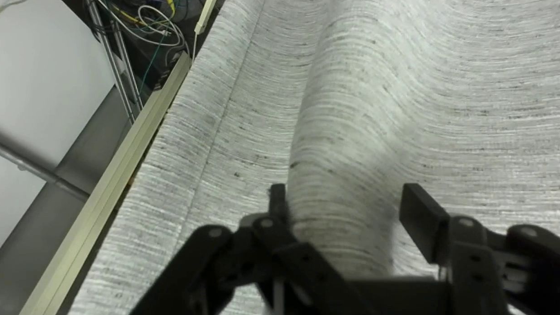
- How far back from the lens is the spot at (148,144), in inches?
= 65.7
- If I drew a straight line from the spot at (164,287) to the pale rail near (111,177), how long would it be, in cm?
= 157.3
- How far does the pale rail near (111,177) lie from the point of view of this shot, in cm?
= 148.7
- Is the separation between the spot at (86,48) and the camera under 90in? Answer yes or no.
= yes
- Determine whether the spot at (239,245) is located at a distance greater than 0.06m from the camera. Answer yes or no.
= yes
